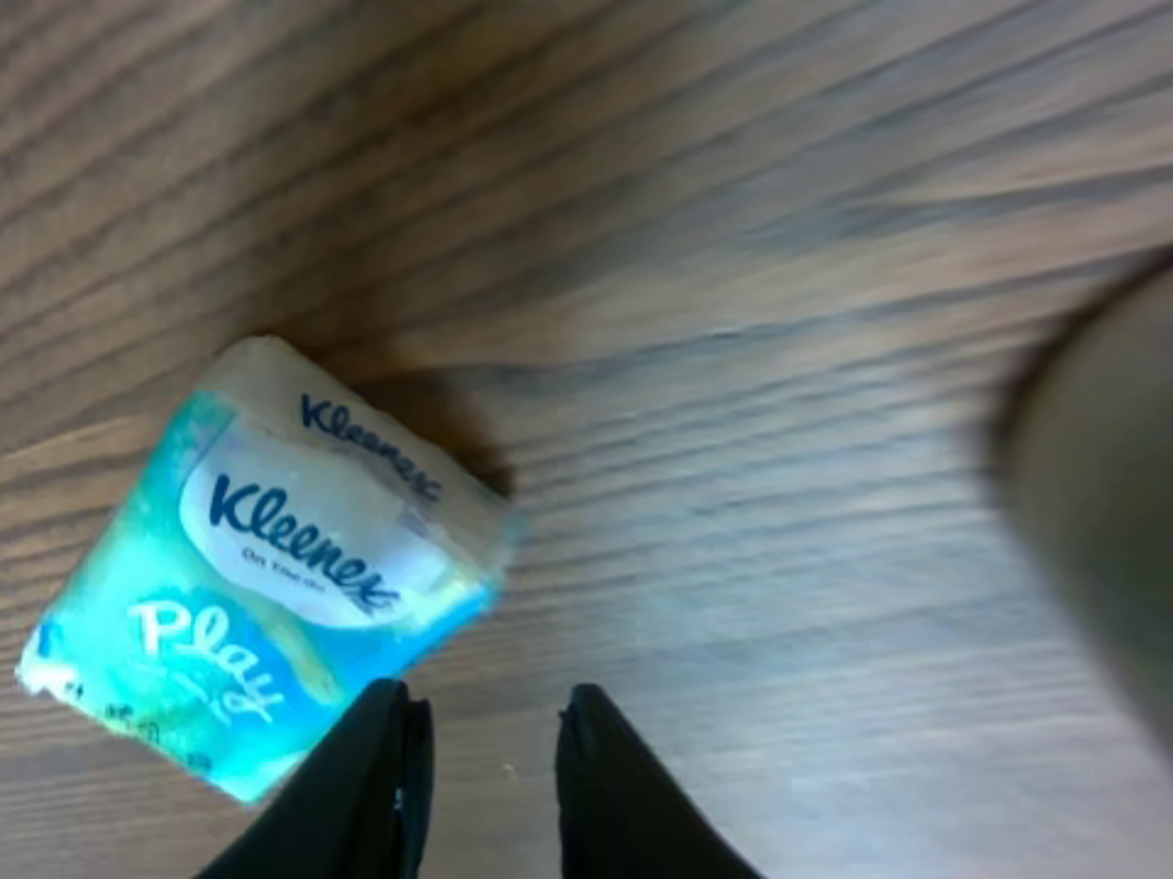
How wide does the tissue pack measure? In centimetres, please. 4.8 centimetres
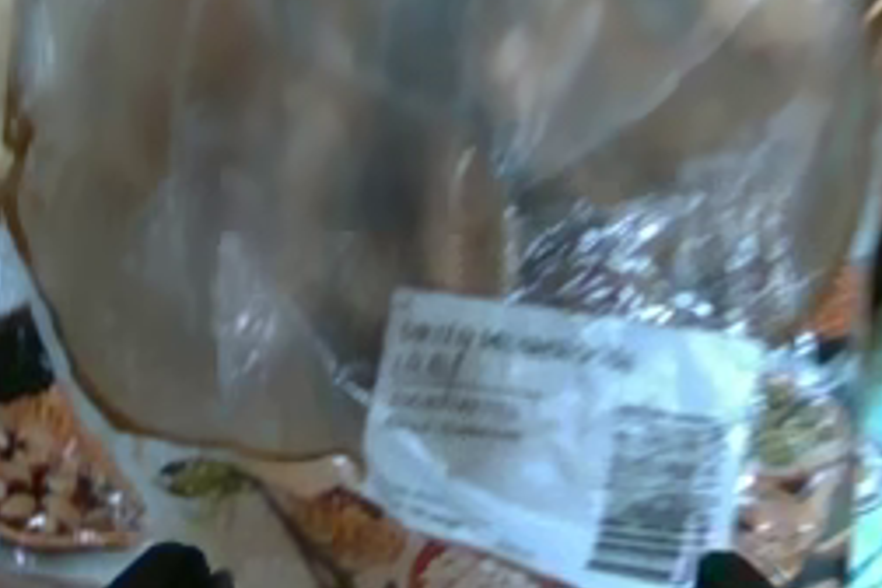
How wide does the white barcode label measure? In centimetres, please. 2.9 centimetres
